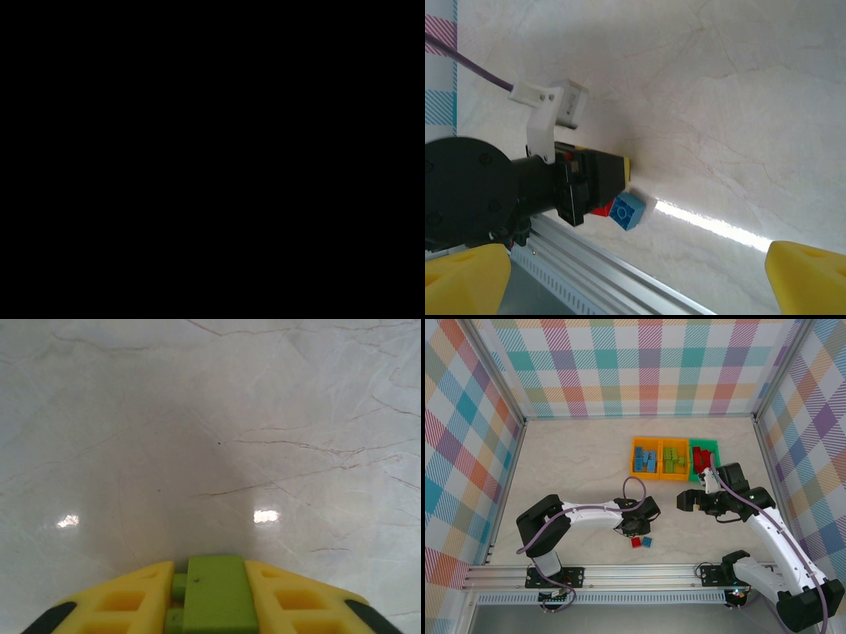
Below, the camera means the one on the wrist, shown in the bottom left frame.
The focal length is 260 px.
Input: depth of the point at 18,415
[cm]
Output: 7.0 centimeters
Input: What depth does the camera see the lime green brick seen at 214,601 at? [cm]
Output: 7.0 centimeters
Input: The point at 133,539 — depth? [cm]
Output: 8.7 centimeters
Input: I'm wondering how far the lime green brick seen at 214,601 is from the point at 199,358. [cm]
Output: 6.9 centimeters
